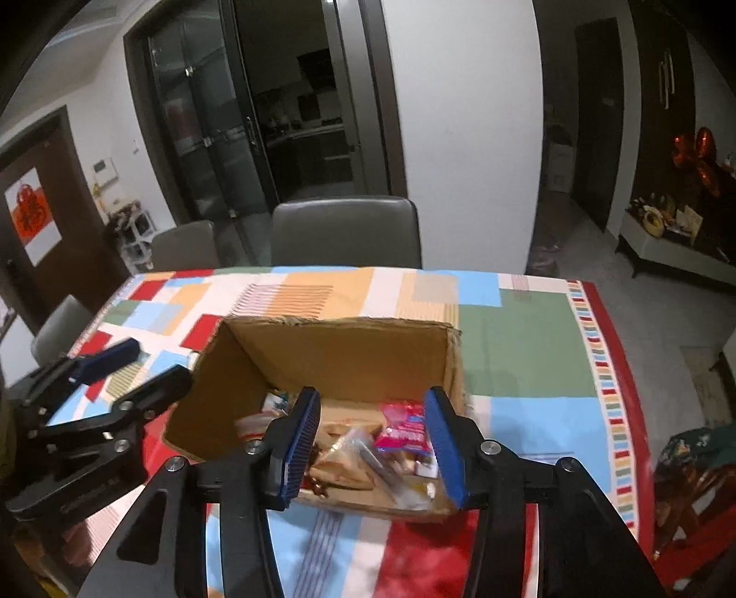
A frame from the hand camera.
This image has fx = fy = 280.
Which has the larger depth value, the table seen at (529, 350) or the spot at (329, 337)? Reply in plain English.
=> The table seen at (529, 350).
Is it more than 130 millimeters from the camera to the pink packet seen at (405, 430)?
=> Yes
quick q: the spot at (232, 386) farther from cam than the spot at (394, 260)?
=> No
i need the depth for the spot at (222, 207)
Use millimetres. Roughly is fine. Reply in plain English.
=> Maybe 1552 millimeters.
